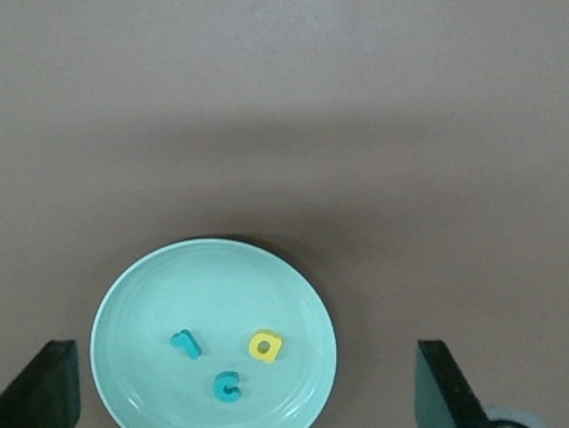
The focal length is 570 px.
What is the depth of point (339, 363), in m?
0.485
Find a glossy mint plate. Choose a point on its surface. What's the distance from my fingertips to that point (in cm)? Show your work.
Where the fingertips would meet: pixel (248, 352), depth ≈ 16.4 cm
Glossy mint plate: pixel (213, 344), depth ≈ 47.8 cm
Forward = object depth - fingertip depth = 47.8 - 16.4 = 31.4 cm
Right of the fingertips ≈ -5.0 cm
Down from the fingertips ≈ 11.2 cm
Total distance = √(forward² + right² + down²) = √(31.4² + (-5.0)² + 11.2²) = 33.7 cm
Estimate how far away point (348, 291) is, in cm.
47.6
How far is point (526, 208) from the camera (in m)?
0.466
